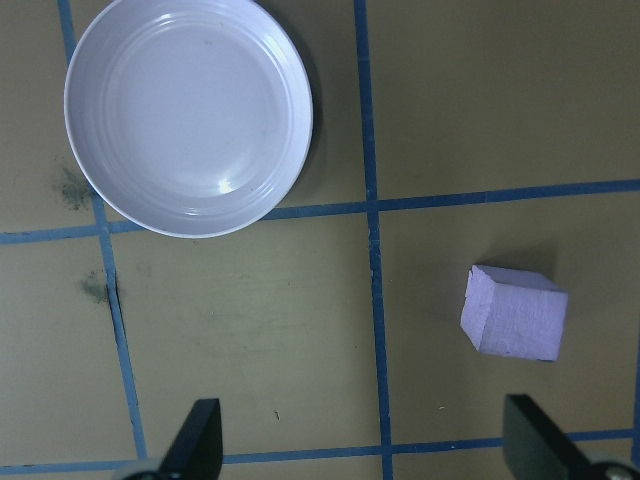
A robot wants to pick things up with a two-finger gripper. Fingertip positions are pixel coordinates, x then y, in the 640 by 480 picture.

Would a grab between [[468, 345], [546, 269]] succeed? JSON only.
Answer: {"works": true}

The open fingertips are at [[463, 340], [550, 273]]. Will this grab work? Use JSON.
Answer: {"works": true}

